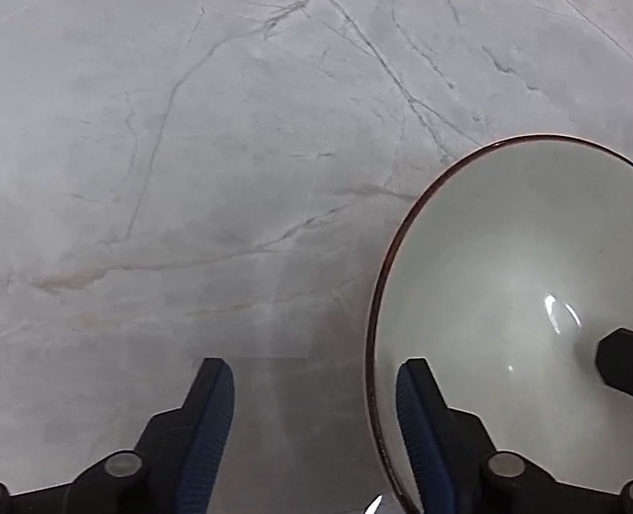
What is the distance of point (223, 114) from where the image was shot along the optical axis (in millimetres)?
185

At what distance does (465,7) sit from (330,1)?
71 mm

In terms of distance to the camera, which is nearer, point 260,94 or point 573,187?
point 573,187

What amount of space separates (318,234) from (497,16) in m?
0.158

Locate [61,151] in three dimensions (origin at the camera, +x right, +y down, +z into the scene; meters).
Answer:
(-0.104, -0.043, 0.174)

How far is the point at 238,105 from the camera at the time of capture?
0.187 metres

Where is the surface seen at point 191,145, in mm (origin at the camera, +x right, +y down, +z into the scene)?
(-49, -43, 180)

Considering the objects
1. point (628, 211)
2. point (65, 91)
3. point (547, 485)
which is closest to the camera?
point (547, 485)

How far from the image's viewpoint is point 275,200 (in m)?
0.178

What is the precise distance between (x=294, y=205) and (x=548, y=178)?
9.1 cm

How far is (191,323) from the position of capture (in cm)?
16.2

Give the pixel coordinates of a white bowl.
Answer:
[524, 258]

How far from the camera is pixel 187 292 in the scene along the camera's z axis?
16.5cm

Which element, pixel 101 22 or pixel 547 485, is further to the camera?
pixel 101 22

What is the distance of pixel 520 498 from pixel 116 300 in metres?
0.143

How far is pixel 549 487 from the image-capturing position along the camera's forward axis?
6.8 cm

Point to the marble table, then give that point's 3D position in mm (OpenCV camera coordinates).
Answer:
(172, 101), at (-59, -63, 184)

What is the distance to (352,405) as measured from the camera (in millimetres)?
163

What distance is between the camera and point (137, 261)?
0.544 feet
